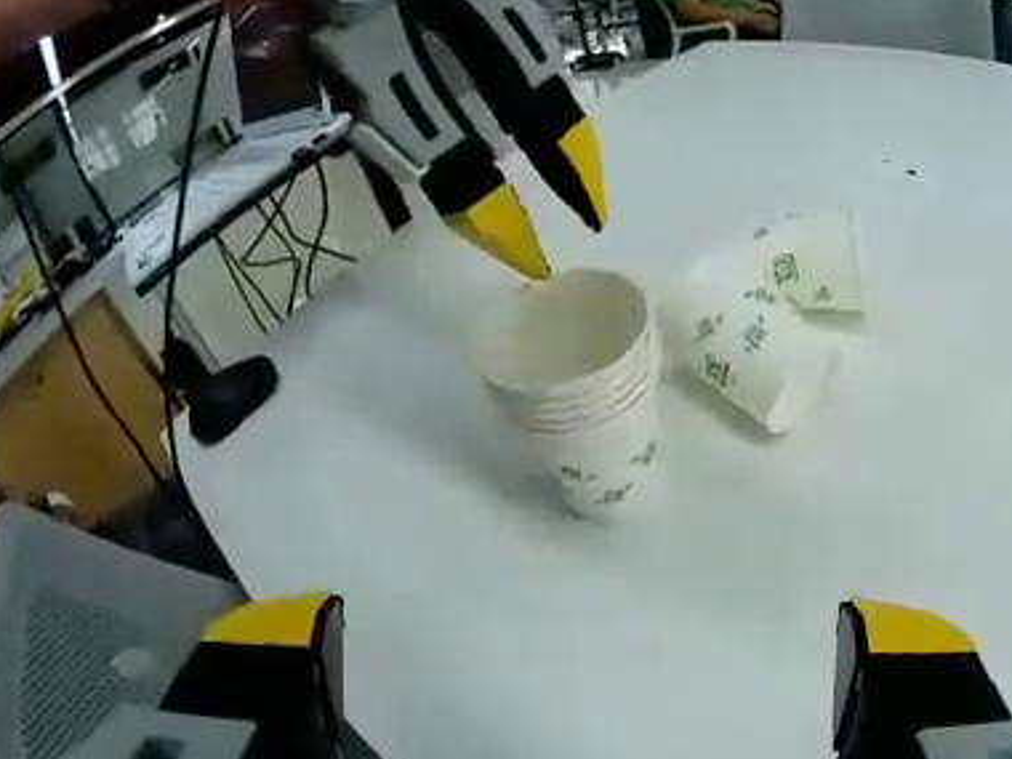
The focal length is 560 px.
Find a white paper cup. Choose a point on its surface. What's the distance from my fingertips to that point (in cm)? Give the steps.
Where the fingertips would meet: at (631, 556), depth ≈ 12.8 cm
White paper cup: at (728, 328), depth ≈ 27.6 cm
Ahead = object depth - fingertip depth = 27.6 - 12.8 = 14.8 cm
Right of the fingertips ≈ 6.1 cm
Down from the fingertips ≈ -5.5 cm
Straight-line distance = sqrt(ahead^2 + right^2 + down^2) = sqrt(14.8^2 + 6.1^2 + (-5.5)^2) = 16.9 cm
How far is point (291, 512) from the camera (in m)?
0.318
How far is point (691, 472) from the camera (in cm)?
28.0
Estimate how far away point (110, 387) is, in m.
1.237
